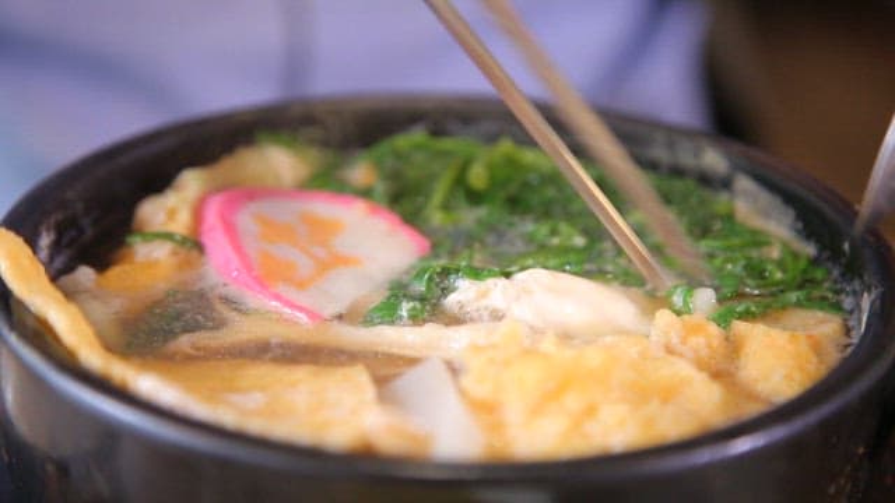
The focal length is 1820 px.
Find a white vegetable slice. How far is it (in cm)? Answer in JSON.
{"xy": [437, 410], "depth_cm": 26.4}
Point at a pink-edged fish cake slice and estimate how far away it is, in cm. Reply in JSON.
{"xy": [305, 248], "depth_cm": 32.6}
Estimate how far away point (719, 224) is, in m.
0.35
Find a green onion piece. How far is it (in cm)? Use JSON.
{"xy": [164, 236], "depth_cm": 32.5}
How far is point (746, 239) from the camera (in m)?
0.34
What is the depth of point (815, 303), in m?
0.32
